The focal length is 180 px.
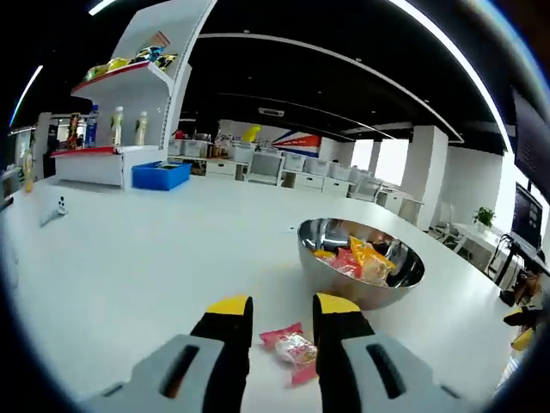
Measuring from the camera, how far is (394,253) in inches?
10.34

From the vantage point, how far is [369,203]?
1.12m

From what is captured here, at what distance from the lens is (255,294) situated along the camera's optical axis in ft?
0.76

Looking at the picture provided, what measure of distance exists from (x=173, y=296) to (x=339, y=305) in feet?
0.69

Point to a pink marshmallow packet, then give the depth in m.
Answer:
(292,347), 0.137 m

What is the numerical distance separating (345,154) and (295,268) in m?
6.04

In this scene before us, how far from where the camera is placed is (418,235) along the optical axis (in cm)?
63.3

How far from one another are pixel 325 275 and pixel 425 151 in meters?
4.46

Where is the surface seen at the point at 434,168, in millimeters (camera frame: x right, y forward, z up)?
(3391, 2874, 913)

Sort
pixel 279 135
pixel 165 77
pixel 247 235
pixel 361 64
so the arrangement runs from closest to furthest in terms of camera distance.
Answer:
pixel 247 235 → pixel 165 77 → pixel 361 64 → pixel 279 135

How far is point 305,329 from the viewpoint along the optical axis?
0.602 feet

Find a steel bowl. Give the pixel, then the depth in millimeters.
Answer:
(361, 262), 206 millimeters

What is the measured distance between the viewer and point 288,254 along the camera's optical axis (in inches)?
13.94

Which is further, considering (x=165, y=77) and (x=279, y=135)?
(x=279, y=135)

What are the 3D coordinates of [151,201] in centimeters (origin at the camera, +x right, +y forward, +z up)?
(-41.3, 46.8, 2.4)

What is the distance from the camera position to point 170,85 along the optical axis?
2.068 feet

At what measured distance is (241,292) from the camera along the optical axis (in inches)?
8.97

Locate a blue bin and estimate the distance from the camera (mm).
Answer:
(161,175), 567 mm

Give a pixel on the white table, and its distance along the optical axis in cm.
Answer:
(129, 258), 21.5 cm

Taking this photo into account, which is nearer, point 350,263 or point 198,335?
point 198,335

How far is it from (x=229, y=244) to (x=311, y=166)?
2.21 metres
